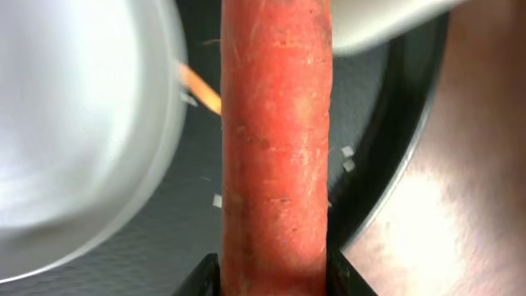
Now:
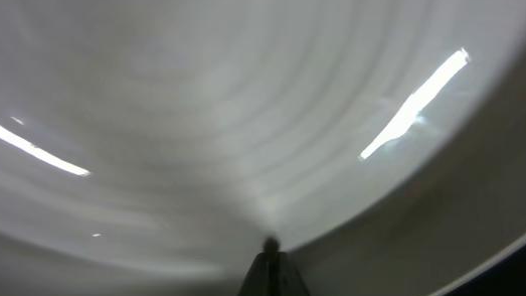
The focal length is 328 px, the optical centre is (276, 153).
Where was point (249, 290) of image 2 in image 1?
on the gripper
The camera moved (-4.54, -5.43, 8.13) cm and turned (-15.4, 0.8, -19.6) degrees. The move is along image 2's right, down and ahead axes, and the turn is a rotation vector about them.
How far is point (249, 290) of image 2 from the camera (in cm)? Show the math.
Same point in image 1: it moves with the camera, so can't triangulate
Depth by eye ≈ 7.0 cm
